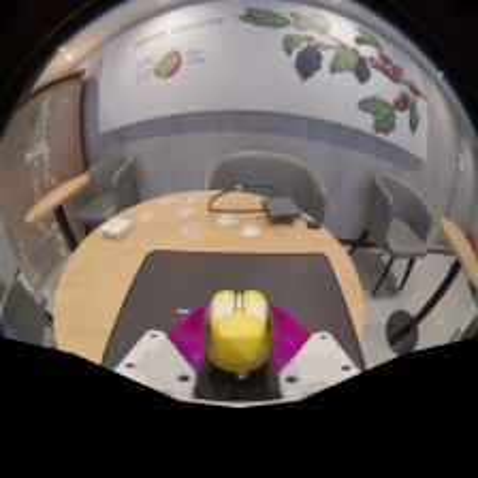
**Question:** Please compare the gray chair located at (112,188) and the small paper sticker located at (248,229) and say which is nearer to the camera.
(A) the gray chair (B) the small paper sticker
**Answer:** B

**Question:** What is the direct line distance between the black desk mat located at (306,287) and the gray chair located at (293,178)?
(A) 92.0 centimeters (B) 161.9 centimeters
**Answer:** A

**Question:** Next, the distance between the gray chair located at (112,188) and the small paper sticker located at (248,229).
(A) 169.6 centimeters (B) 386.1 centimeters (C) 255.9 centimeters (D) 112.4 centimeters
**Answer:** A

